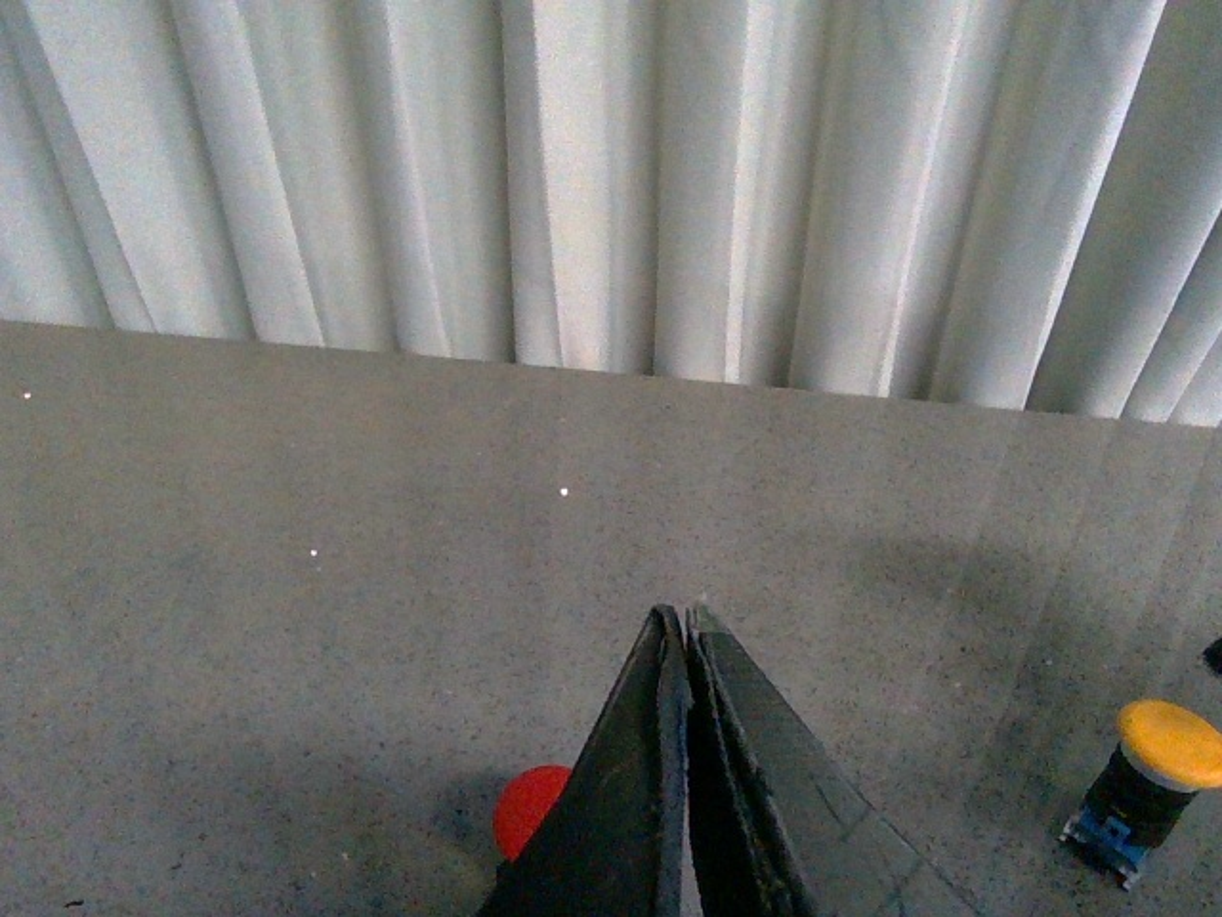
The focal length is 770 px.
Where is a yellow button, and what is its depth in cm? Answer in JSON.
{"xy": [1142, 793], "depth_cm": 29.1}
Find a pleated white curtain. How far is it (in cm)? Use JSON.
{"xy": [571, 172], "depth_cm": 62.3}
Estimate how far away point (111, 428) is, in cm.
64.1
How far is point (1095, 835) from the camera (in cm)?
31.0
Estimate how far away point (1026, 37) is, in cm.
53.7
